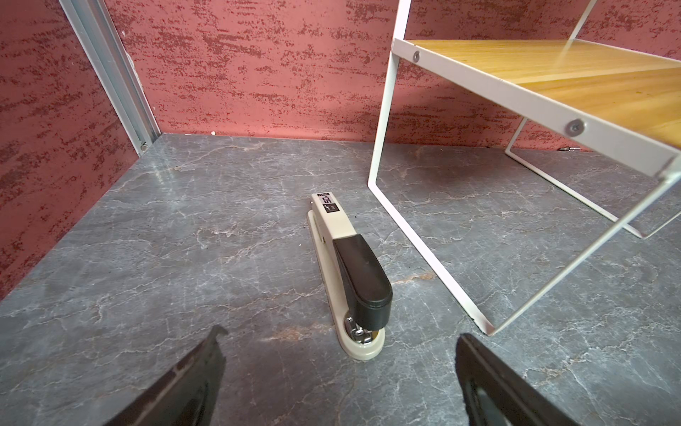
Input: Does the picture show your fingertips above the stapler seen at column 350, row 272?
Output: No.
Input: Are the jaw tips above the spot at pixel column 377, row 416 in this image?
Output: Yes.
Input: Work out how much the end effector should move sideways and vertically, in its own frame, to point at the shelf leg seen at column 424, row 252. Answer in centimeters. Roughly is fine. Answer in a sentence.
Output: Aligning the claw with the shelf leg seen at column 424, row 252 in the gripper's own frame takes 9 centimeters to the right and 6 centimeters down.
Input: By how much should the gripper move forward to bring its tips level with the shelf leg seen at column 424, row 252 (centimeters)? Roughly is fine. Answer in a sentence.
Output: Only counting the approach direction, the shelf leg seen at column 424, row 252 is forward of the fingertip plane by 15 centimeters.
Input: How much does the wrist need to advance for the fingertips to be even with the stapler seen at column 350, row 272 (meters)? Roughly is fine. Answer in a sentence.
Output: The remaining forward travel before the fingers are even with the stapler seen at column 350, row 272 is 0.07 meters.
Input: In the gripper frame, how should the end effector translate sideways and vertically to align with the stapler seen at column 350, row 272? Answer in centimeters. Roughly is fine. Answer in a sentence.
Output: The sideways and vertical offset from the gripper's axis to the stapler seen at column 350, row 272 is 1 centimeter to the right and 2 centimeters down.
